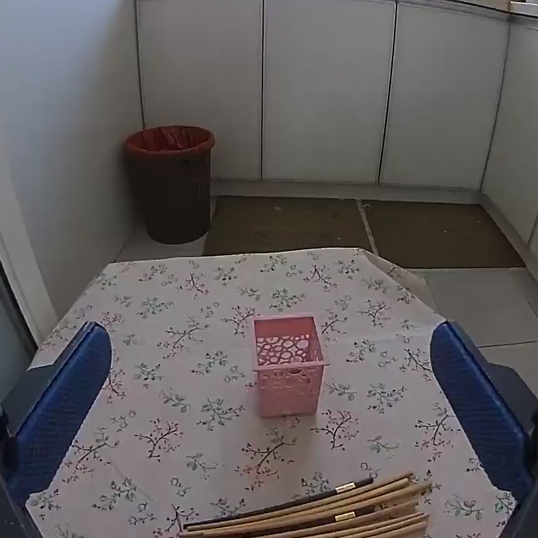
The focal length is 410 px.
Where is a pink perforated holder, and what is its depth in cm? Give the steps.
Pixel: (290, 366)
Edge pixels: (255, 367), (325, 363)
Size in the image = √((325 - 255)² + (367 - 363)²) = 70 px
Physical size ≈ 6.8 cm
Depth = focal length · physical size / size in the image = 410 · 6.8 / 70 = 39.8 cm
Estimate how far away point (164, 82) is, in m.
1.221
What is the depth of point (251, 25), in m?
1.127
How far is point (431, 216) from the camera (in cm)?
136.1
